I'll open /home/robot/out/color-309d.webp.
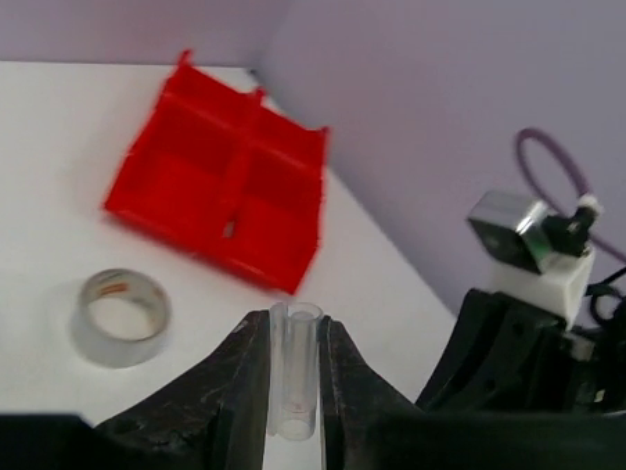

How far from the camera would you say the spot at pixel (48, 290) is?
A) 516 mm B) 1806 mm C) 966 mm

A)

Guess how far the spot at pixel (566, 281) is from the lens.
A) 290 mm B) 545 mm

A)

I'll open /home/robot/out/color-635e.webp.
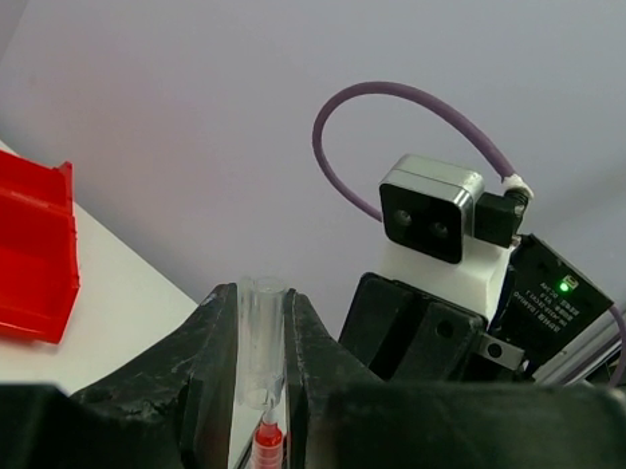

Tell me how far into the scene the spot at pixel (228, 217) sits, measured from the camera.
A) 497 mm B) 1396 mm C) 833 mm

C)

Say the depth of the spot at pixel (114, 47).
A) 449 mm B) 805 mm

B)

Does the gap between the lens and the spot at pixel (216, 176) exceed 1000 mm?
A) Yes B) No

B)

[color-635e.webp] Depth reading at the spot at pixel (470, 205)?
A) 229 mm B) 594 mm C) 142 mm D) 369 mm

A)

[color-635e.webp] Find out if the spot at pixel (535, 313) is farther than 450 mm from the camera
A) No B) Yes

A)

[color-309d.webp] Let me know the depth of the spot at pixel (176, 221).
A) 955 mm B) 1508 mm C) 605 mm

C)

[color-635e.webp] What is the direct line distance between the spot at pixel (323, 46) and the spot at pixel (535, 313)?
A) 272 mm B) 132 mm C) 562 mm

C)

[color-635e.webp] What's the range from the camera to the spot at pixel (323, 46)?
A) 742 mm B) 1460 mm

A)

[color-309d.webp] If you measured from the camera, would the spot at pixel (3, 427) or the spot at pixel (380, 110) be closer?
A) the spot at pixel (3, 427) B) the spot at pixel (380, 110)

A)

